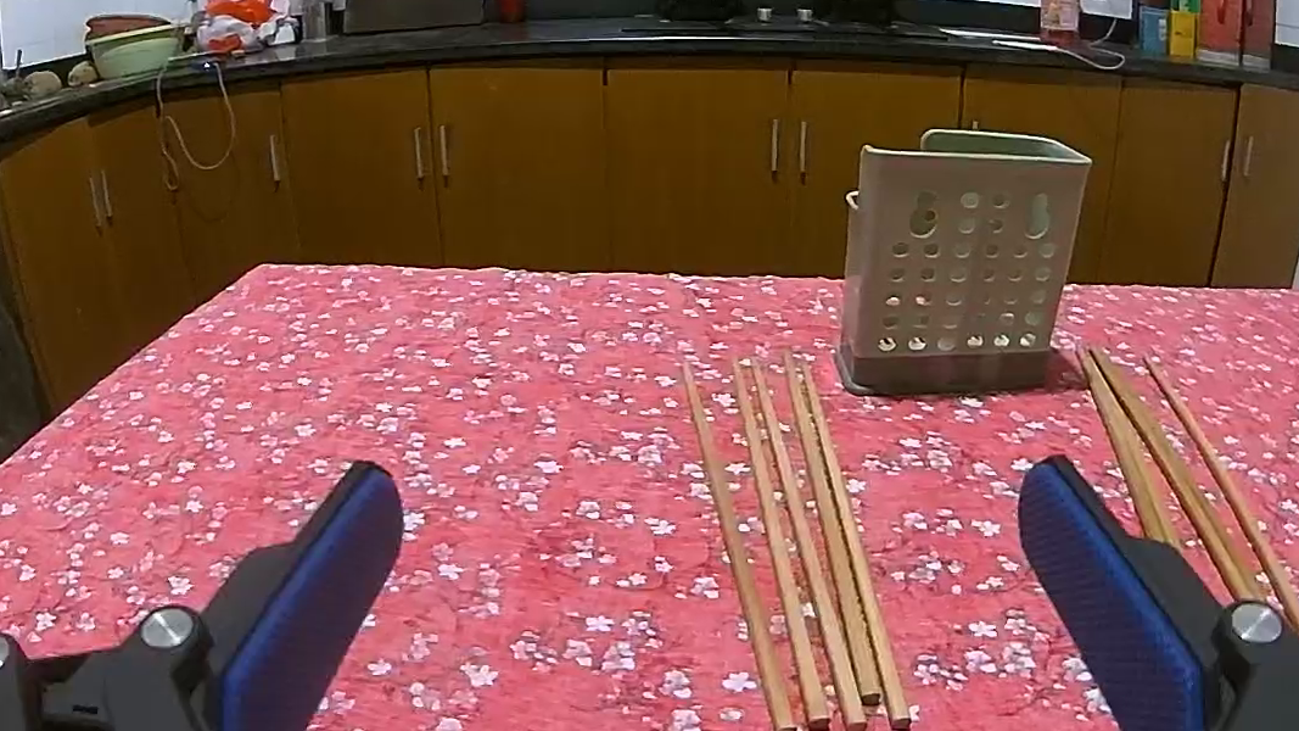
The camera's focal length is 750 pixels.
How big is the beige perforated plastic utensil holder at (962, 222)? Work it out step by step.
Actual span ≈ 15.5 cm
Edges: (956, 392), (972, 132)
Span in the image = √((972 − 956)² + (392 − 132)²) = 260 px
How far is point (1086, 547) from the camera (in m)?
0.09
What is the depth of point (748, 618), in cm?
25.5
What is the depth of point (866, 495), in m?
0.33
